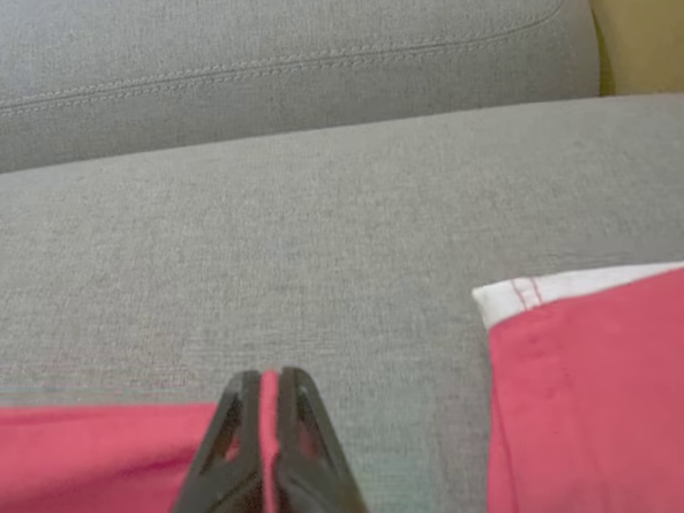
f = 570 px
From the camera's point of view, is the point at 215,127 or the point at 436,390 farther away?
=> The point at 215,127
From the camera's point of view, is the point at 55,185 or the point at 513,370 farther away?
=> The point at 55,185
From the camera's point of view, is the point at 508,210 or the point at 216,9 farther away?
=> The point at 216,9
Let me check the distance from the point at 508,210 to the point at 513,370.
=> Roughly 3.9 in
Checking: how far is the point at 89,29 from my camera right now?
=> Roughly 16.3 in
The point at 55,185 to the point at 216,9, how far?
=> Roughly 7.6 in
